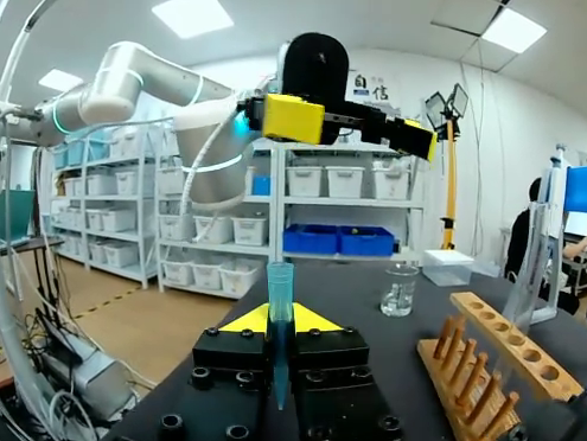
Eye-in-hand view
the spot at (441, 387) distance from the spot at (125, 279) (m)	2.98
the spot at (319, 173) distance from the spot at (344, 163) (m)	0.41
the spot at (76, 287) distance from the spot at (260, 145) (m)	2.41
